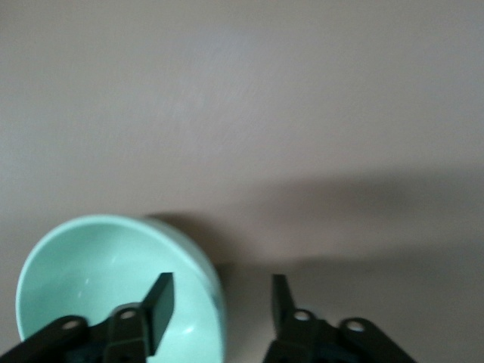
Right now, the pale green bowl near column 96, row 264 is 0.105 m from the gripper tips.
